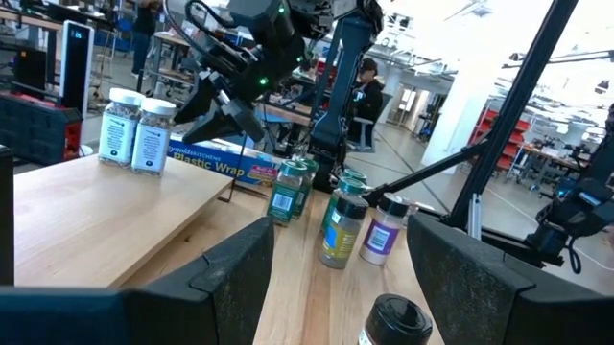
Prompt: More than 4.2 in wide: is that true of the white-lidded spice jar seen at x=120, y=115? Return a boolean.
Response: False

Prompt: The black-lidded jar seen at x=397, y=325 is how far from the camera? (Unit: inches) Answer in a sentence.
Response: From the lens, the black-lidded jar seen at x=397, y=325 is about 8.6 in away.

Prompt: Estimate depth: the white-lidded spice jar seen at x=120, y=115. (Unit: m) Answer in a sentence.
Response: Along the camera's viewing axis, the white-lidded spice jar seen at x=120, y=115 is 0.435 m out.

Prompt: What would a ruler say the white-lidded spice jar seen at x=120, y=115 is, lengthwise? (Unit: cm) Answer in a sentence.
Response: Lengthwise, the white-lidded spice jar seen at x=120, y=115 comes in at around 11.2 cm.

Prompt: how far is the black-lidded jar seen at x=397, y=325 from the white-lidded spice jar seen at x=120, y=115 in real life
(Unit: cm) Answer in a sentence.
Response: The white-lidded spice jar seen at x=120, y=115 and the black-lidded jar seen at x=397, y=325 are 43.8 cm apart.

